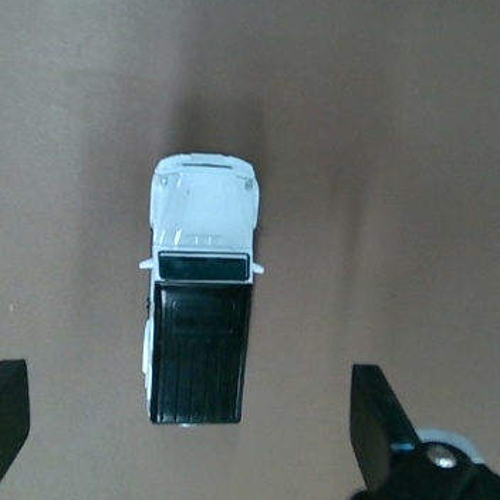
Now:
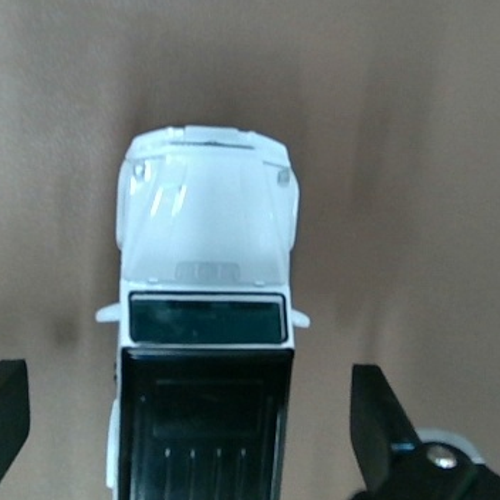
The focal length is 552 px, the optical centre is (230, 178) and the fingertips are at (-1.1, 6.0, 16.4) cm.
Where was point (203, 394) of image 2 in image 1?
[200, 308]
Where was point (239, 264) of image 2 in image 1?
[222, 236]
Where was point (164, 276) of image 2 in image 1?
[178, 242]
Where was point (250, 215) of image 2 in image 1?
[229, 207]
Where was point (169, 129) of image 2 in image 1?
[181, 155]
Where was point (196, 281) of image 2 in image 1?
[196, 246]
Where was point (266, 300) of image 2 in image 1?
[237, 257]
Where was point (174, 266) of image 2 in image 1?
[183, 237]
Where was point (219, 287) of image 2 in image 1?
[210, 249]
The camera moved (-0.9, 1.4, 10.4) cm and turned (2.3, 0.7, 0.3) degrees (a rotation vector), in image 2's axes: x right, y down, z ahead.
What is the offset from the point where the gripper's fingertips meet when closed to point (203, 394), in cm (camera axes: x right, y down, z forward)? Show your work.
In image 1: (200, 308)
Lens distortion: small
Without the rotation = (200, 308) rotated by (-2.3, -0.7, -0.3) degrees = (194, 332)
Shift in y = 332 − 394 = -62 px
Pixels from centre = 332 − 178 = 154 px
Depth = (focal length × move down − pixels from centre × move ahead) ÷ shift = (552 × 1.4 − 154 × 10.4) ÷ (-62) = (772.8 − 1601.6) ÷ (-62) = -828.8 ÷ (-62) = 13.4 cm
Right of the camera = (x − centre x) × depth ÷ focal length = (203 − 230) × 13.4 ÷ 552 = -0.7 cm
Down from the camera = (y − centre y) × depth ÷ focal length = (394 − 178) × 13.4 ÷ 552 = 5.2 cm
From the fingertips = (right, down, depth) − fingertips = (-0.7, 5.2, 13.4) − (-1.1, 6.0, 16.4) = (0.4, -0.8, -3.0) cm
Between the fingers? maybe
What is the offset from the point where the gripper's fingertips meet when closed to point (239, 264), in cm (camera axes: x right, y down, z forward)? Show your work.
In image 1: (222, 236)
Lens distortion: small
Without the rotation = (222, 236) rotated by (-2.3, -0.7, -0.3) degrees = (216, 259)
Shift in x = 216 − 239 = -23 px
Pixels from centre = 216 − 230 = -14 px
Depth = (focal length × move right − pixels from centre × move ahead) ÷ shift = (552 × (-0.9) − (-14) × 10.4) ÷ (-23) = (-496.8 − (-145.6)) ÷ (-23) = -351.2 ÷ (-23) = 15.3 cm
Right of the camera = (x − centre x) × depth ÷ focal length = (239 − 230) × 15.3 ÷ 552 = 0.2 cm
Down from the camera = (y − centre y) × depth ÷ focal length = (264 − 178) × 15.3 ÷ 552 = 2.4 cm
From the fingertips = (right, down, depth) − fingertips = (0.2, 2.4, 15.3) − (-1.1, 6.0, 16.4) = (1.3, -3.6, -1.1) cm
Between the fingers? no
